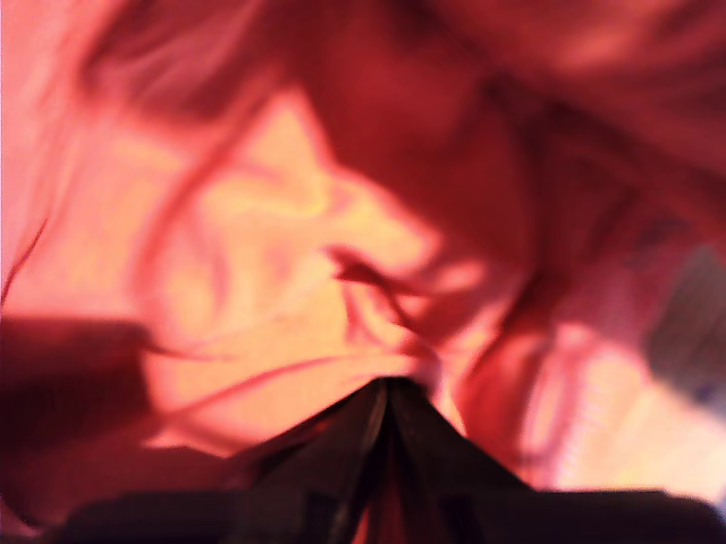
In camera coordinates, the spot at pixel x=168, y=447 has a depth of 4.9 in.
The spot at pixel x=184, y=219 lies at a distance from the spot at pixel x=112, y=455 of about 2.3 in.
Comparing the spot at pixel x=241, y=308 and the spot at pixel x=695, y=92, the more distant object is the spot at pixel x=695, y=92.
